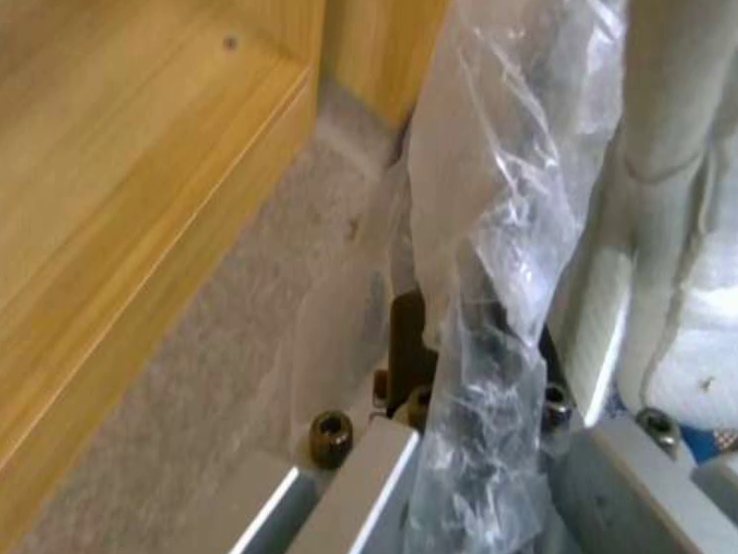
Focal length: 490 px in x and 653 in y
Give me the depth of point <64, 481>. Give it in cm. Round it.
Looks like 42 cm.
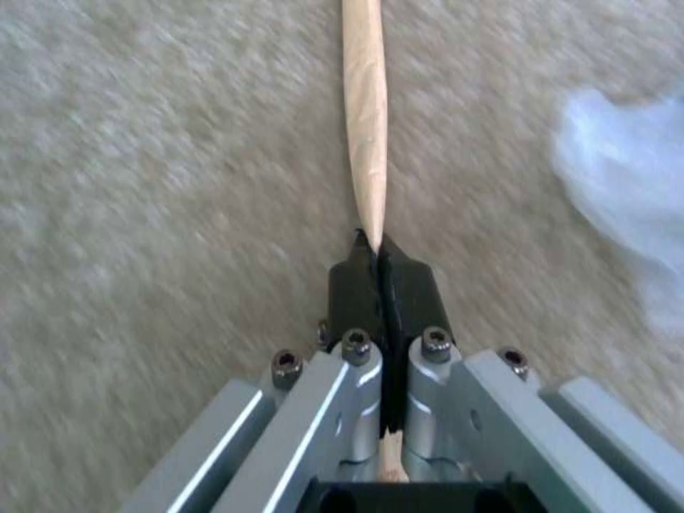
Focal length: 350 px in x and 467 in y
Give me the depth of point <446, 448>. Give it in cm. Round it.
Looks like 9 cm.
